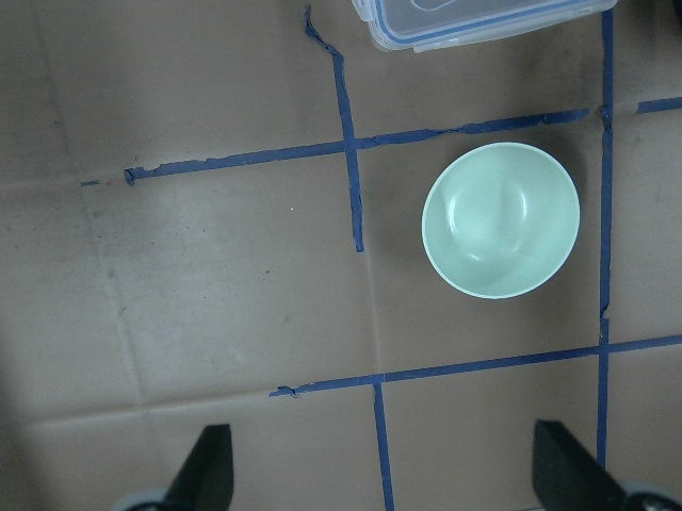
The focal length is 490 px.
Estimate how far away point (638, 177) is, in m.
0.47
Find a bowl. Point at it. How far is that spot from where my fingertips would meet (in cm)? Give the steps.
Where the fingertips would meet: at (380, 437), depth ≈ 16.0 cm
Bowl: at (501, 218), depth ≈ 46.8 cm
Ahead = object depth − fingertip depth = 46.8 − 16.0 = 30.8 cm
Right of the fingertips ≈ 13.5 cm
Down from the fingertips ≈ -9.2 cm
Distance = √(ahead² + right² + down²) = √(30.8² + 13.5² + (-9.2)²) = 34.9 cm
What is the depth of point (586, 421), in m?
0.53
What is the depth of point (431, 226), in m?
0.45
